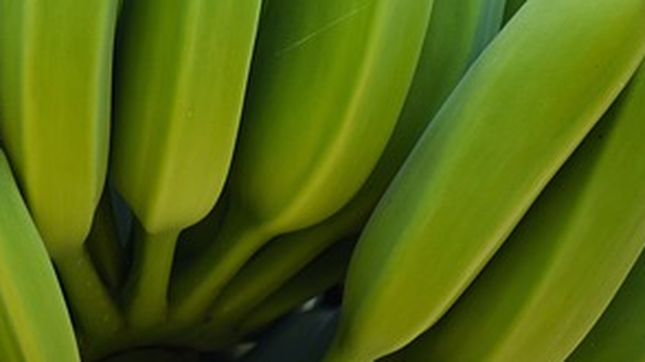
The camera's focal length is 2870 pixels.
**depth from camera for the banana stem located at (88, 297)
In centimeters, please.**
That's 74.3 cm.

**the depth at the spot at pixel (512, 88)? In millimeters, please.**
Around 708 mm.

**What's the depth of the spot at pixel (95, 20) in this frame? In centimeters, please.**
Roughly 69.4 cm from the viewpoint.

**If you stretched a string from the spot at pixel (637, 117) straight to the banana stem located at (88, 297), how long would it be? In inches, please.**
I'd say 5.8 in.

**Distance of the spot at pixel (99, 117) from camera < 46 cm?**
No

